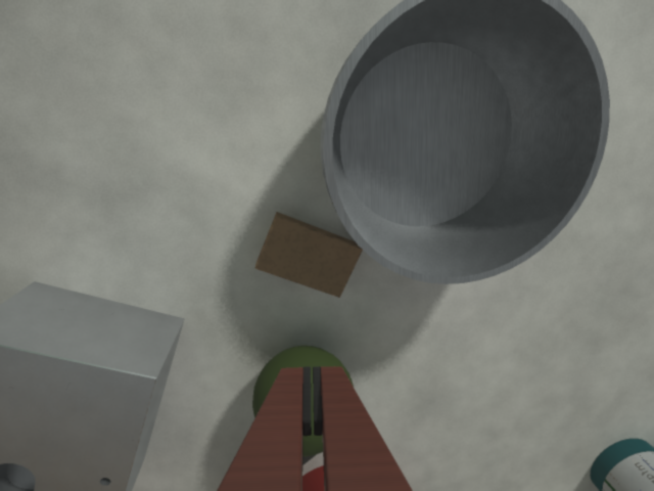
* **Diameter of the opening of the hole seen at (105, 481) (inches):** 0.2 inches
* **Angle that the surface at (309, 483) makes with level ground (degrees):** 90 degrees
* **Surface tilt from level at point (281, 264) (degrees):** 0 degrees
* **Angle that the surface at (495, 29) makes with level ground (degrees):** 74 degrees
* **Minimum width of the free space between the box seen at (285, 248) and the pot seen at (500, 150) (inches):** 0.6 inches
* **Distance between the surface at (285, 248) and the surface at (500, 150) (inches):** 5.8 inches
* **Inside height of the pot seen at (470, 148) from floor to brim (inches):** 2.2 inches
